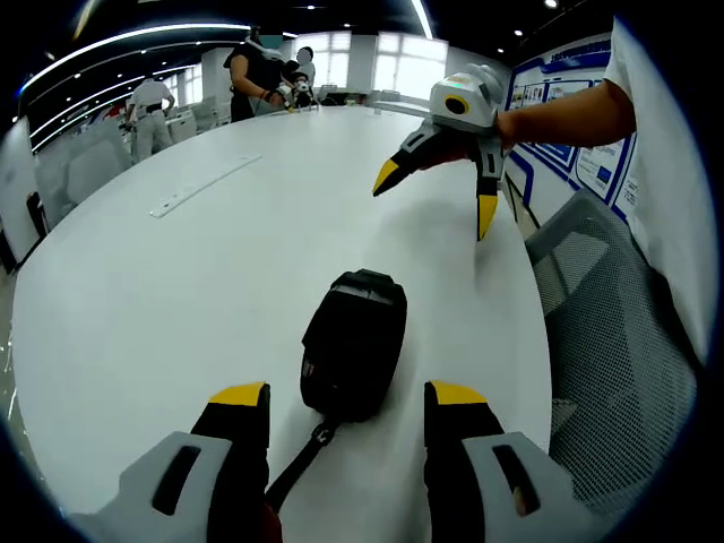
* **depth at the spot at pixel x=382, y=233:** 30.3 centimeters
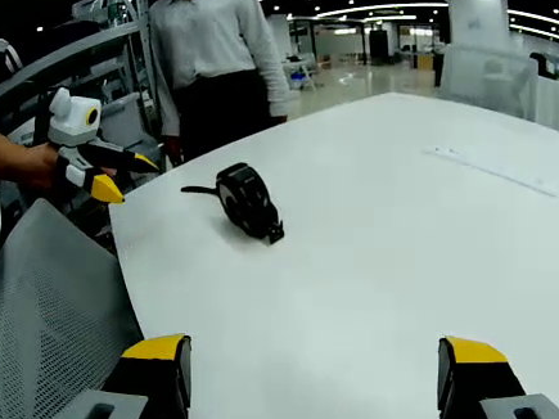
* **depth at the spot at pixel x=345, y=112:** 77.3 centimeters
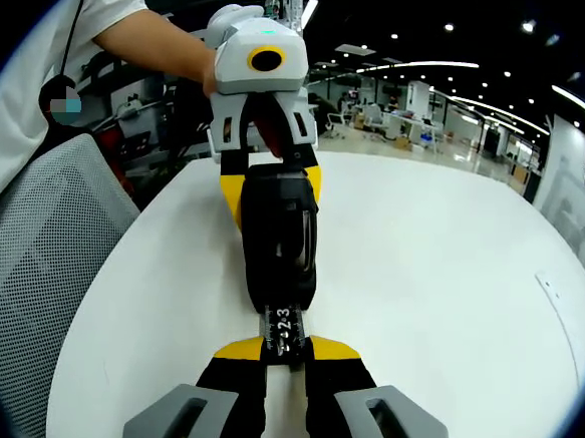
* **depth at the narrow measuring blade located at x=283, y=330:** 11.1 centimeters
